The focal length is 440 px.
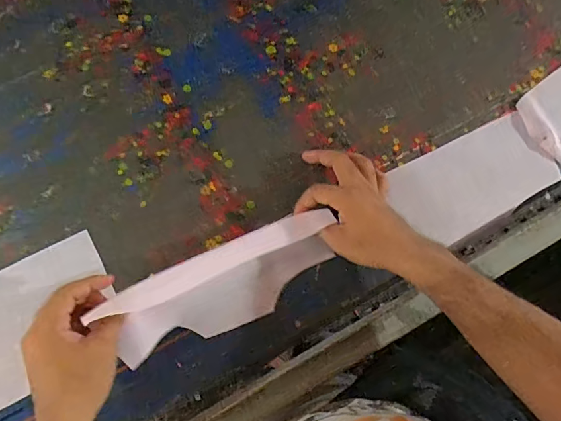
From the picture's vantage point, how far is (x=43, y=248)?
0.503 metres

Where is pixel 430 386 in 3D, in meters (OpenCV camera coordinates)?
(0.185, 0.218, 0.541)

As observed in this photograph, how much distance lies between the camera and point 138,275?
1.657 feet

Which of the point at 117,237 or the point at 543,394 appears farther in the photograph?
the point at 117,237

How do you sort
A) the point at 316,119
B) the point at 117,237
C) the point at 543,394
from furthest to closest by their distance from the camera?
the point at 316,119 → the point at 117,237 → the point at 543,394

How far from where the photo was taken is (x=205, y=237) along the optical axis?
0.522 meters

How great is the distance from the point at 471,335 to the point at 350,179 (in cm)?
20.4

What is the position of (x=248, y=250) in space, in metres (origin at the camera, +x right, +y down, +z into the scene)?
(-0.036, 0.045, 0.487)

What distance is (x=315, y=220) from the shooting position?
492 mm

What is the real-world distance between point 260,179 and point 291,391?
261 mm

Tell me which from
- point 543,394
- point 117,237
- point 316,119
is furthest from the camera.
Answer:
point 316,119

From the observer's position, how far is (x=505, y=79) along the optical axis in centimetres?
60.1

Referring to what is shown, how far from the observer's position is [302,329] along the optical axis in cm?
52.3

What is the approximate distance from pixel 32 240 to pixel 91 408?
8.77 inches

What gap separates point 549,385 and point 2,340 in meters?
0.552

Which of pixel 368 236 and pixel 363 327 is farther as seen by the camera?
pixel 363 327

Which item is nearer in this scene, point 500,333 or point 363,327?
point 500,333

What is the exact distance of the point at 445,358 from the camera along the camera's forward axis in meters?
0.541

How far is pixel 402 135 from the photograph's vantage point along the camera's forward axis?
22.39 inches

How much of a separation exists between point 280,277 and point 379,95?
27.7 centimetres

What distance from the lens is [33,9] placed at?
0.577 metres

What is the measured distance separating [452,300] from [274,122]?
30.0cm

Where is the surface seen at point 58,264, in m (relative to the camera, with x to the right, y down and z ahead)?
(-0.257, 0.062, 0.499)
